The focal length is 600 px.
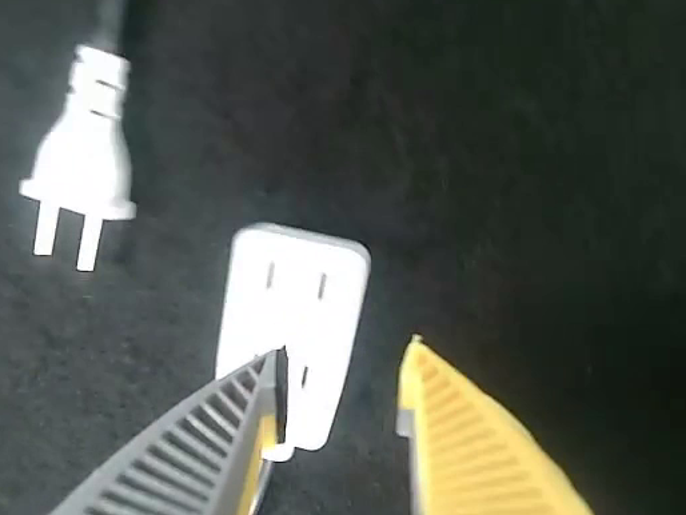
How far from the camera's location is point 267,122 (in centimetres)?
14.6

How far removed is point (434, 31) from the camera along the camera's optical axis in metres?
0.137

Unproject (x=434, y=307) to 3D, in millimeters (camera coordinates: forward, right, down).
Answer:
(146, 22, 12)

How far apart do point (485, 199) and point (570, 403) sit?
0.053m

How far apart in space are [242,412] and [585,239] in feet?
0.281

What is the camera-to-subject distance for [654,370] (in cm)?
14.0

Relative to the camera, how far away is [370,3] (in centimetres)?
13.8

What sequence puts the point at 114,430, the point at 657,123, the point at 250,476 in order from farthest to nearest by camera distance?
the point at 114,430 → the point at 657,123 → the point at 250,476

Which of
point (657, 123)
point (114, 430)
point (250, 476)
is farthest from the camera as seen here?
point (114, 430)

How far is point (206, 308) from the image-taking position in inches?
6.07

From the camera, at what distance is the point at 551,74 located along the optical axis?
0.135m

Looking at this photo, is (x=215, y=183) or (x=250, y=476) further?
(x=215, y=183)

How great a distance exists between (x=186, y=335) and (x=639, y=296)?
0.110m

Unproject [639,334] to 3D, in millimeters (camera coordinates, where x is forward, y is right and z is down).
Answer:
(140, 68, 18)

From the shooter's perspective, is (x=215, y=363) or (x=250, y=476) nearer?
(x=250, y=476)

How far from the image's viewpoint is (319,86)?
143 mm

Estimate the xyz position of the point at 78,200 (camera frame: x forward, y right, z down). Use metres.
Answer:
(0.146, -0.064, -0.014)

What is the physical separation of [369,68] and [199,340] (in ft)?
0.261

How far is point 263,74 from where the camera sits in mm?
145

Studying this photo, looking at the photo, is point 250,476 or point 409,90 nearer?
point 250,476

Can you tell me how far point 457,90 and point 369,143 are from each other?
0.023 m

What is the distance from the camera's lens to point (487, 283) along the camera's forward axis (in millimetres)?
143
